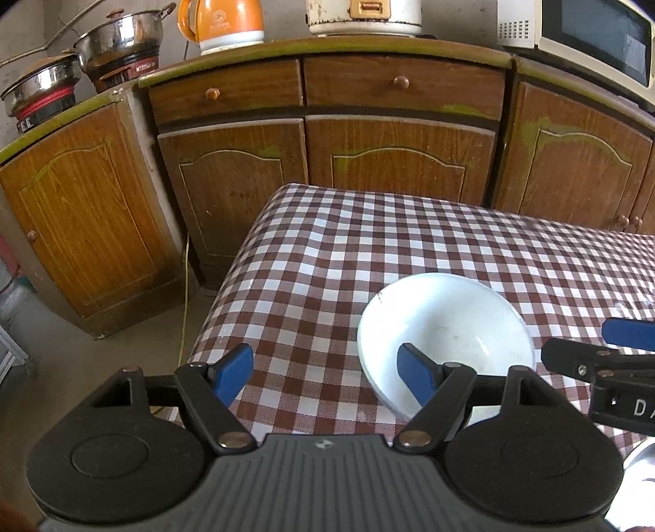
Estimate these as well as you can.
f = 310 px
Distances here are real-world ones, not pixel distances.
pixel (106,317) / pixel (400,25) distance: 110.7 cm
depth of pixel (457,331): 23.3 cm
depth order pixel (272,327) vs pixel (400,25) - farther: pixel (400,25)
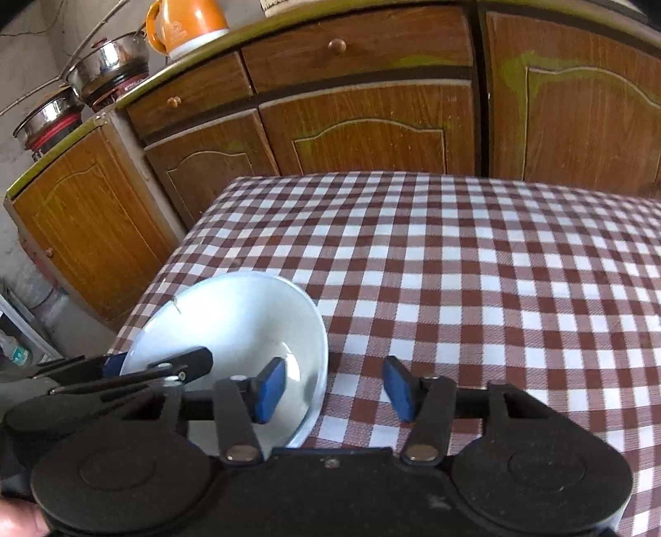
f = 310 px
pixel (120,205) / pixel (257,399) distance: 83.0 cm
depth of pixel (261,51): 38.5 cm
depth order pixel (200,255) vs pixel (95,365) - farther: pixel (200,255)
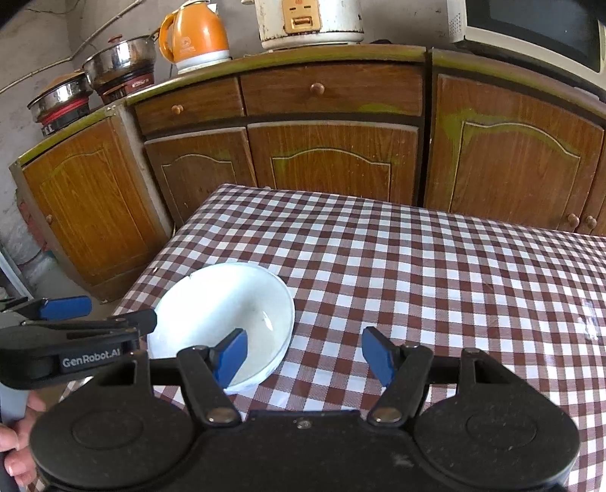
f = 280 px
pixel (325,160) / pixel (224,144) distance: 24.7 cm
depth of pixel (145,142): 68.1 cm
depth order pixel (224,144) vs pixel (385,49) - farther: pixel (224,144)
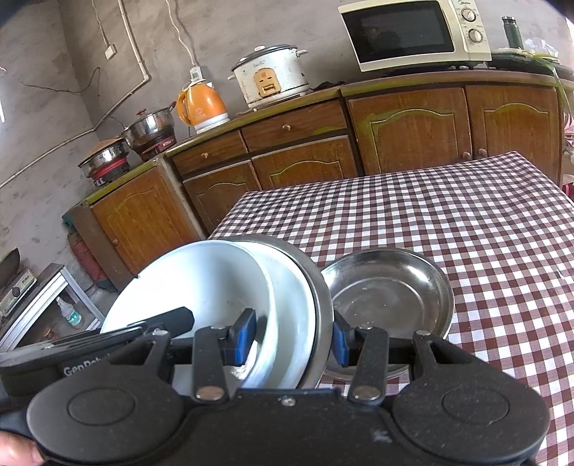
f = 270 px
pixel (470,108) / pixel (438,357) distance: 82.7 cm
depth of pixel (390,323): 31.1 cm
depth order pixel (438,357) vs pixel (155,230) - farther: pixel (155,230)
